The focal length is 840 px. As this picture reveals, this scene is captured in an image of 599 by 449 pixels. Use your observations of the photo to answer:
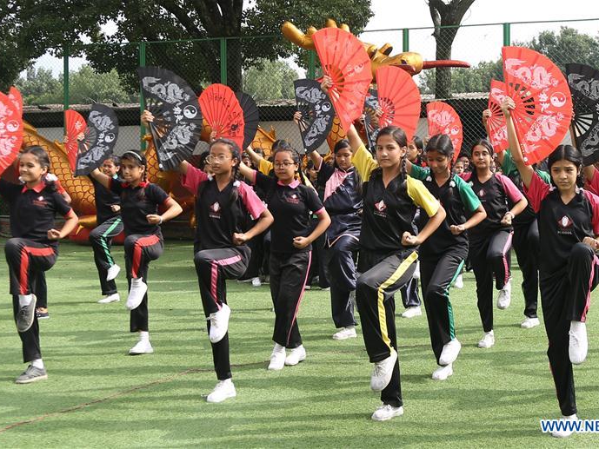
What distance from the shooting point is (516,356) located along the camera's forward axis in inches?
267

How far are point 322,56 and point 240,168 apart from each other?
1095mm

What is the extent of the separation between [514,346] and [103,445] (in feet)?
12.6

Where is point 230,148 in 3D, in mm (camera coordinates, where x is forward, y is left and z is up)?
(5958, 485, 540)

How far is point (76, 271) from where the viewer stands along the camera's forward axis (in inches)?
498

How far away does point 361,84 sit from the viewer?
6817 millimetres

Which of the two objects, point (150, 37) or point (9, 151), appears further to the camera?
point (150, 37)

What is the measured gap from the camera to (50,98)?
1691 centimetres

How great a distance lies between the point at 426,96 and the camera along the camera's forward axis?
1540 centimetres

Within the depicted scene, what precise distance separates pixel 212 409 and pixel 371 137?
3.70m

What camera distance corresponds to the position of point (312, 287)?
10.9m

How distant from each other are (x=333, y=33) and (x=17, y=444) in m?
3.94

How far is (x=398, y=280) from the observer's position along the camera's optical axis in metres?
5.18

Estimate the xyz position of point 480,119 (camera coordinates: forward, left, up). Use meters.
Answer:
(15.21, -3.24, 1.89)

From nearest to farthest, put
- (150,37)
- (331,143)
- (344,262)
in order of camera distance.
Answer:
(344,262)
(331,143)
(150,37)

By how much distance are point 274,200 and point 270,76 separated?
10837mm

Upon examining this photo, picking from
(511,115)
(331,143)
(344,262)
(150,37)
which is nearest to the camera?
(511,115)

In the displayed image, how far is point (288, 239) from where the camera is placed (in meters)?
6.57

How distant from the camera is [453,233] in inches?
243

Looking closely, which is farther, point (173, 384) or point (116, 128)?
point (116, 128)

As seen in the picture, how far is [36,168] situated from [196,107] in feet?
4.66

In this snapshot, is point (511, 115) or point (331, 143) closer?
point (511, 115)

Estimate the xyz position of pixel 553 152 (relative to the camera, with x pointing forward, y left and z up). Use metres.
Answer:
(5.26, -1.57, 0.45)
